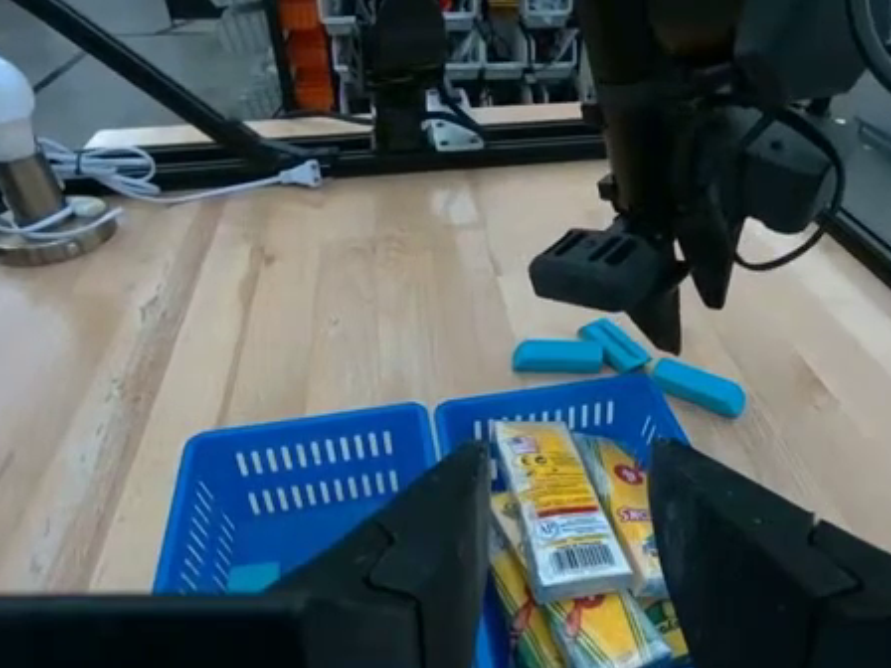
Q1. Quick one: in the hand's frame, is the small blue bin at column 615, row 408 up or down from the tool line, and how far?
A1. Down by 3.5 in

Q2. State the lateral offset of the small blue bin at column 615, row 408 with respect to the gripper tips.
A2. Right by 1.9 in

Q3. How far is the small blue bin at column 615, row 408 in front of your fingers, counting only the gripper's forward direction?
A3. 8.3 in

